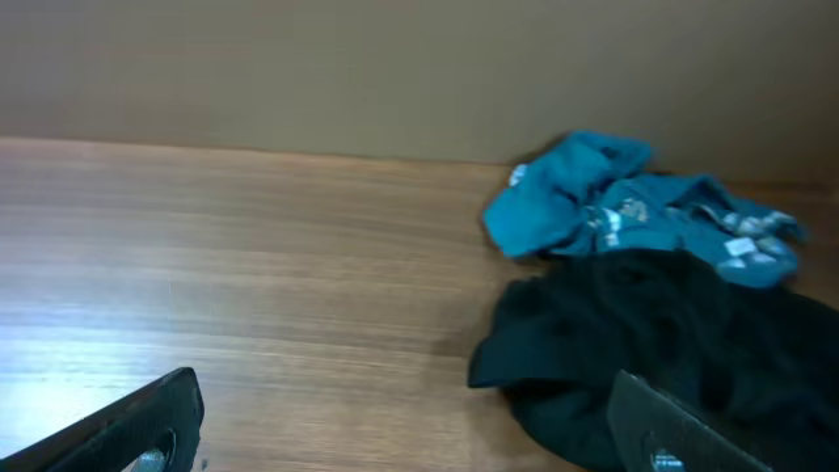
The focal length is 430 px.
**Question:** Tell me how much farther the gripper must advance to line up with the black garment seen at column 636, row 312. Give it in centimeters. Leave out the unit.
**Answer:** 20.2

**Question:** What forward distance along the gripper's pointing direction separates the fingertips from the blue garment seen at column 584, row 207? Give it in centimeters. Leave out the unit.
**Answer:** 35.8

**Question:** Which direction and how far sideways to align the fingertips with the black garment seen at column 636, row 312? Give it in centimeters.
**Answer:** right by 17.0

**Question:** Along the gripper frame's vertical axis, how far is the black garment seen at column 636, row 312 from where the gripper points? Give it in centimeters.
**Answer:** down by 11.9

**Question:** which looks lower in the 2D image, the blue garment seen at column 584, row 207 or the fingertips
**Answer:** the fingertips

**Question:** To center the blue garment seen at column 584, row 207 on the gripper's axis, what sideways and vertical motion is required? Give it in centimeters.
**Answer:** right by 17.9, then down by 9.2

